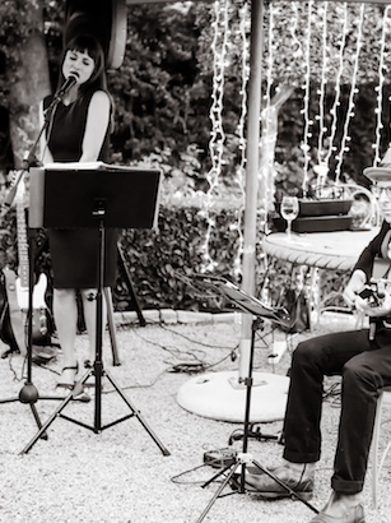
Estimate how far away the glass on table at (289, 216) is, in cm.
469.9
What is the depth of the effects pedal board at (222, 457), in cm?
380.5
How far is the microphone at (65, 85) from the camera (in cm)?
437.1
